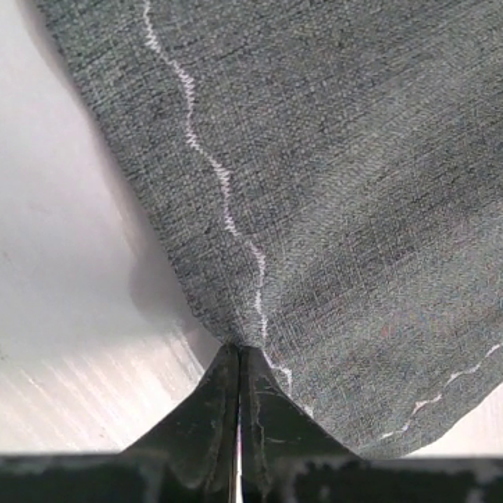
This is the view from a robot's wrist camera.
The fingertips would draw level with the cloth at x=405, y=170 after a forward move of 4.9cm.
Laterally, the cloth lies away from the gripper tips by 4.9cm to the right.
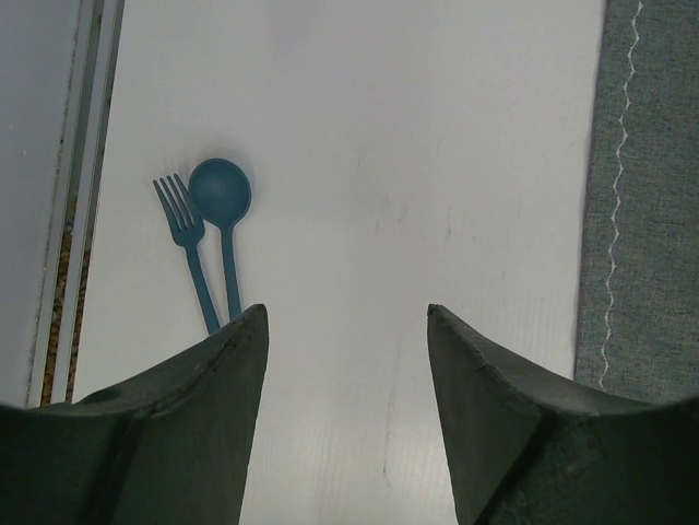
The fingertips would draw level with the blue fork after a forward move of 12.7cm.
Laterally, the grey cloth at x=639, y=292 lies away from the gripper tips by 20.0cm to the right.
